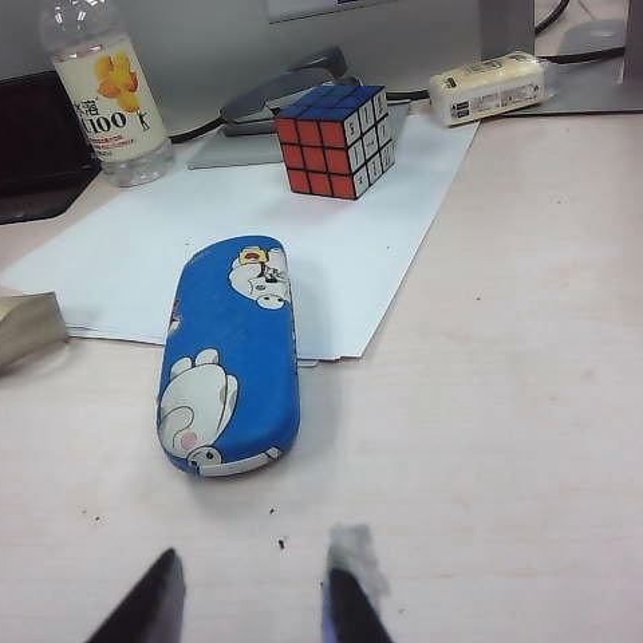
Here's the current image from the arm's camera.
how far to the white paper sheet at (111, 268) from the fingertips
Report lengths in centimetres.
36.0cm

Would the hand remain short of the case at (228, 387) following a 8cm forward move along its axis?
yes

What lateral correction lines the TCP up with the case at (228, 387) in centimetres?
left: 2.7cm

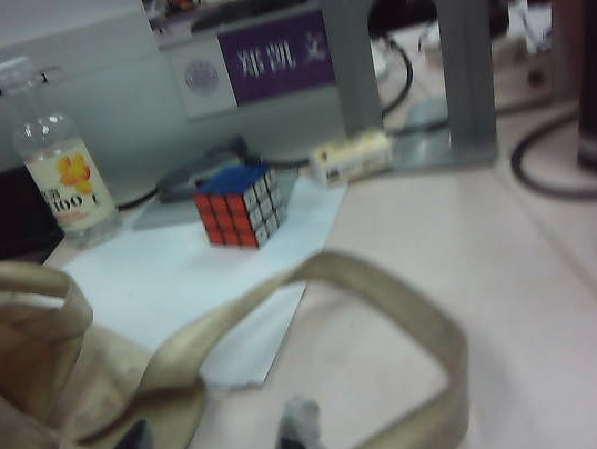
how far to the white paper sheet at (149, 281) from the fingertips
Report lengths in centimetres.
38.0cm

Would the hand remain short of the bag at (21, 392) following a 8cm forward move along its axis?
yes

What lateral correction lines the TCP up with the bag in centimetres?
left: 14.0cm

